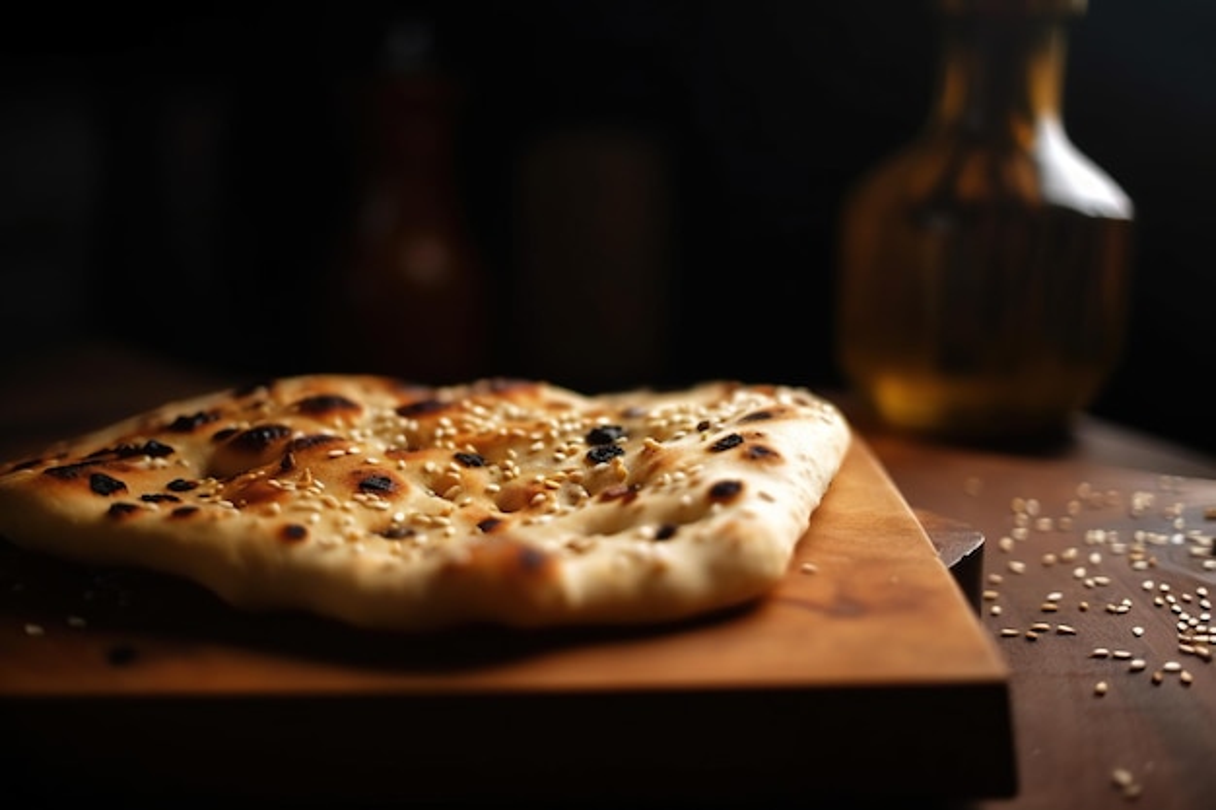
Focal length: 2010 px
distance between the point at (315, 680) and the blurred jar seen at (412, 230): 504 mm
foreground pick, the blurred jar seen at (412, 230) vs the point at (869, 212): The point at (869, 212)
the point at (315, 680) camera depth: 594 mm
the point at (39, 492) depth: 657 mm
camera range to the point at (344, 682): 593 mm
